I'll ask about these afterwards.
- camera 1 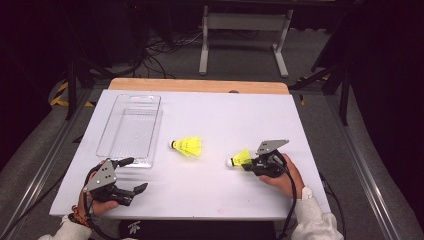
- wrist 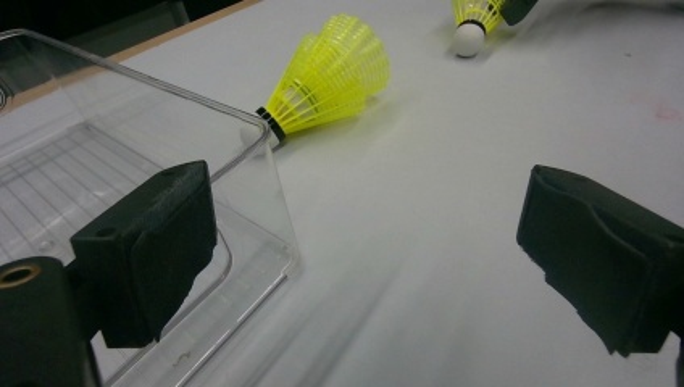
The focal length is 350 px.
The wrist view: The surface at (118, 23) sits 146.2 centimeters from the camera.
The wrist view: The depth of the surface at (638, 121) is 23.1 centimeters.
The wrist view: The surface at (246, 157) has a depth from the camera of 11.0 centimeters.
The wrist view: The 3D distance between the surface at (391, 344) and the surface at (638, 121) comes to 22.7 centimeters.
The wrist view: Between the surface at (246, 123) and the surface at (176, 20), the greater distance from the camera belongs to the surface at (176, 20).
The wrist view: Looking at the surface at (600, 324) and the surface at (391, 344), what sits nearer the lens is the surface at (600, 324).
